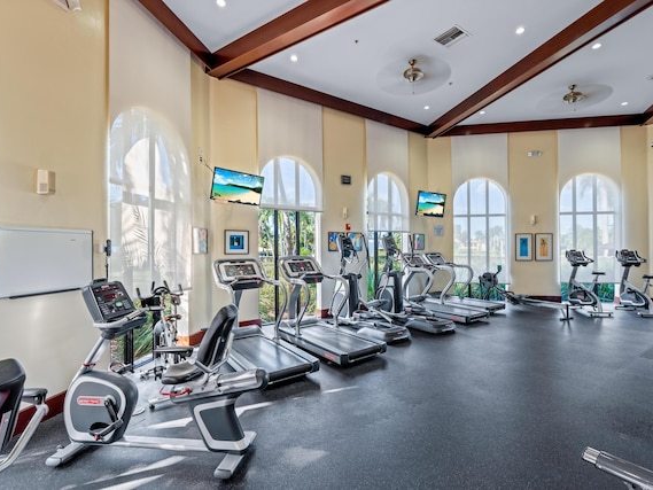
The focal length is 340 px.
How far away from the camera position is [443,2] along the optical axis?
4.81 m

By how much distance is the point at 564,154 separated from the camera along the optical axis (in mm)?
9314

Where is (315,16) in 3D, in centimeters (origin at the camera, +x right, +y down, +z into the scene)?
(-15, -311, 470)

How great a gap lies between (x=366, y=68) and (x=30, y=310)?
637 centimetres

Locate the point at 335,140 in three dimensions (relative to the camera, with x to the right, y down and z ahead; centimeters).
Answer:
(23, -249, 819)

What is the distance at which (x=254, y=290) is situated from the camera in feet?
22.6

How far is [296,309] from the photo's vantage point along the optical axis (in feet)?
19.5

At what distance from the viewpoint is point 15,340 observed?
3194mm

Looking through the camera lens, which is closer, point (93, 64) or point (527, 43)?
point (93, 64)

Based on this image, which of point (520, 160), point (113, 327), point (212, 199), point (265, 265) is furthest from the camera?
point (520, 160)

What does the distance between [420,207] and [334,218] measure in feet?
9.30

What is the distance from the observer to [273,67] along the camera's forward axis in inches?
261

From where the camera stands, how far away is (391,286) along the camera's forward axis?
7.19 m

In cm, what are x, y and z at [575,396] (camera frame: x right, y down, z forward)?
(271, 164, 362)

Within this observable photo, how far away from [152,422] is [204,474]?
112 cm

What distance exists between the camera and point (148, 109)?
4864 mm

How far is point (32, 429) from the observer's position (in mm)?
1931

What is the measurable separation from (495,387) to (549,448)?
1.19m

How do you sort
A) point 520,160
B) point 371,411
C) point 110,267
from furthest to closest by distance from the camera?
point 520,160, point 110,267, point 371,411

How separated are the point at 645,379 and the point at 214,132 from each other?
290 inches

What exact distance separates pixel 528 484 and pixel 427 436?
31.9 inches

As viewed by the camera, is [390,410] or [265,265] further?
[265,265]

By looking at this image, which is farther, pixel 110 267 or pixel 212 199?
pixel 212 199
